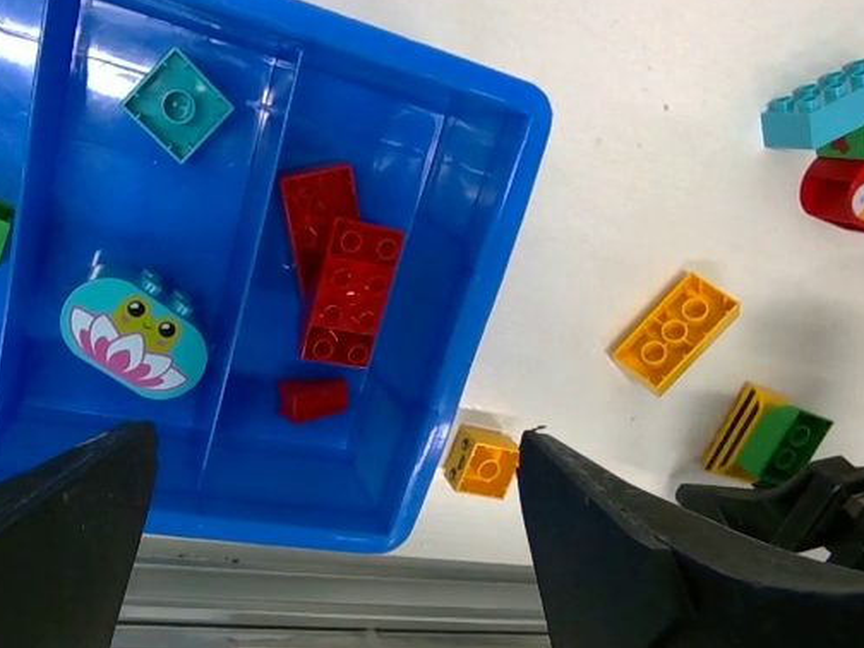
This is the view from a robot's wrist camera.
Does the yellow brick at x=693, y=316 measure less than 70 millimeters in width?
Yep

Tell me whether the yellow brick at x=693, y=316 needs to go down or up in the image to reach the small green plastic brick at x=789, y=436.
Down

which direction does the small green plastic brick at x=789, y=436 have to move sideways to be centered in the pic?
Left

In which direction, left or right, would the yellow brick at x=693, y=316 need to slide to be horizontally centred in this wrist-camera image?
Left

